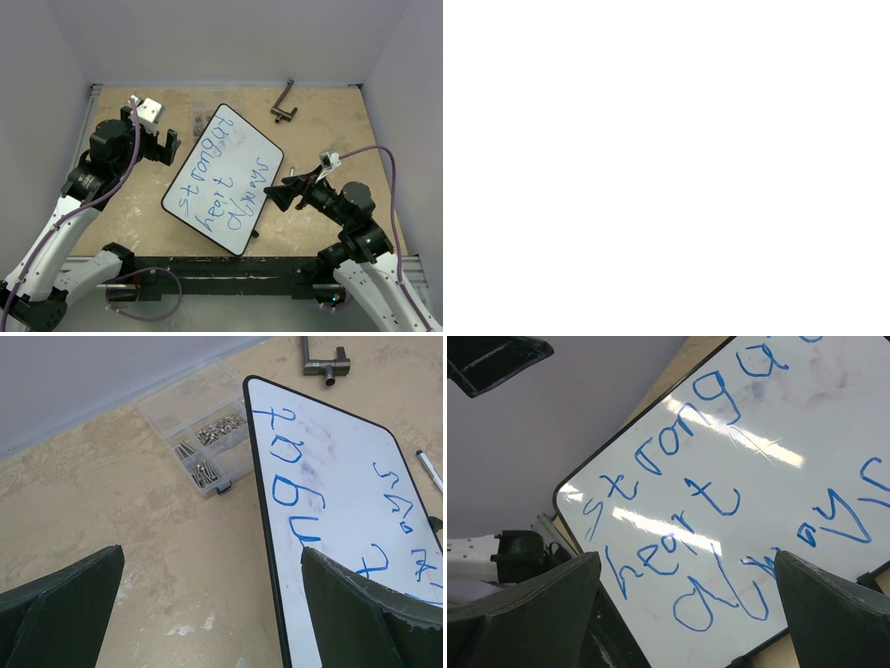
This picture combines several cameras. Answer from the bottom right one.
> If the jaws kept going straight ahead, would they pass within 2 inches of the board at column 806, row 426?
no
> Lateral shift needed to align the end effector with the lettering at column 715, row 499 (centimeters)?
Should be 3.2 centimeters right.
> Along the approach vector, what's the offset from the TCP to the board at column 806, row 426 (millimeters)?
Approximately 194 millimeters.
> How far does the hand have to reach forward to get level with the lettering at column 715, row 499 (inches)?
Around 6.0 inches to go.
